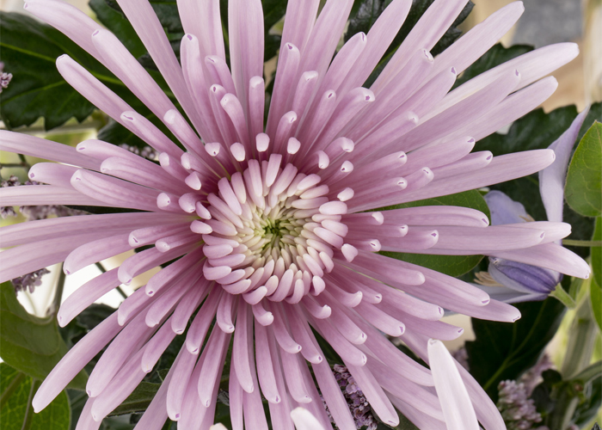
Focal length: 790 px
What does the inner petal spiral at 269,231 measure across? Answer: About 3.2 cm
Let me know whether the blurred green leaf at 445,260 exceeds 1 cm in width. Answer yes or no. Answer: Yes
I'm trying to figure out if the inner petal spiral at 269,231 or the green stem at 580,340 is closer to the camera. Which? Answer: The inner petal spiral
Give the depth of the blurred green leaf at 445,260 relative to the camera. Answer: About 17.8 cm
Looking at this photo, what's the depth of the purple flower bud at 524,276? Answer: About 17.6 cm
